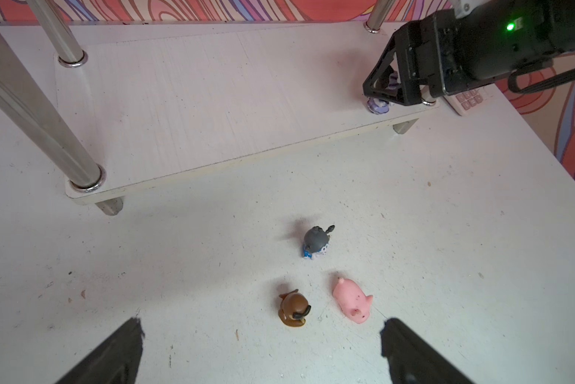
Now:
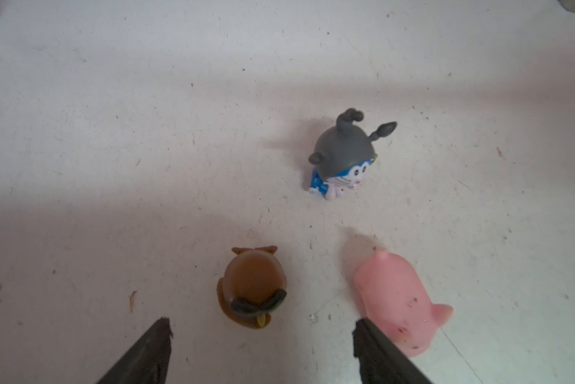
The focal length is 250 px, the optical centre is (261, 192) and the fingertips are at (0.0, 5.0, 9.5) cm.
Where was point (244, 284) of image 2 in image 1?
[295, 306]
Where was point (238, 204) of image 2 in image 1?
[273, 273]
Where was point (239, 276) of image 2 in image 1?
[291, 305]
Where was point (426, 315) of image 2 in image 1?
[364, 301]
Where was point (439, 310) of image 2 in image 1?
[369, 298]
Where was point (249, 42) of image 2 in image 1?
[255, 186]
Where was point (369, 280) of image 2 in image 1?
[339, 293]
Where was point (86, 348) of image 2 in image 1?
[222, 363]
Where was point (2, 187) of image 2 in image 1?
[156, 296]
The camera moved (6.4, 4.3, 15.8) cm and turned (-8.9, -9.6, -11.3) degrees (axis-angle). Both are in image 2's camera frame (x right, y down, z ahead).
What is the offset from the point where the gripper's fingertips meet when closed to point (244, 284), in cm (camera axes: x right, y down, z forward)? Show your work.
Same point in image 1: (295, 306)
Lens distortion: small
Corrected for the turn = (295, 306) rotated by (8.9, 9.6, 11.3) degrees = (317, 273)
Shift in x = 317 - 244 = 73 px
Pixels from centre = 317 - 261 = 56 px
Depth = (focal length · move right - pixels from centre · move ahead) / shift = (250 · 6.4 - 56 · 15.8) / 73 = (1600 - 884.8) / 73 = 715.2 / 73 = 9.8 cm
Right of the camera ≈ -0.7 cm
Down from the camera ≈ 3.4 cm
From the fingertips = (right, down, depth) - fingertips = (-0.7, 3.4, 9.8) - (0.0, 5.0, 9.5) = (-0.7, -1.6, 0.3) cm
Between the fingers? maybe
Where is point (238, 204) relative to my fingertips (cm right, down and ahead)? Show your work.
Same point in image 1: (273, 273)
Lens distortion: small
Corrected for the turn = (273, 273) rotated by (8.9, 9.6, 11.3) degrees = (302, 238)
Shift in x = 302 - 238 = 64 px
Pixels from centre = 302 - 261 = 41 px
Depth = (focal length · move right - pixels from centre · move ahead) / shift = (250 · 6.4 - 41 · 15.8) / 64 = (1600 - 647.8) / 64 = 952.2 / 64 = 14.9 cm
Right of the camera = (x - centre x) · depth / focal length = (238 - 261) · 14.9 / 250 = -1.4 cm
Down from the camera = (y - centre y) · depth / focal length = (204 - 192) · 14.9 / 250 = 0.7 cm
From the fingertips = (right, down, depth) - fingertips = (-1.4, 0.7, 14.9) - (0.0, 5.0, 9.5) = (-1.4, -4.3, 5.4) cm
Between the fingers? no
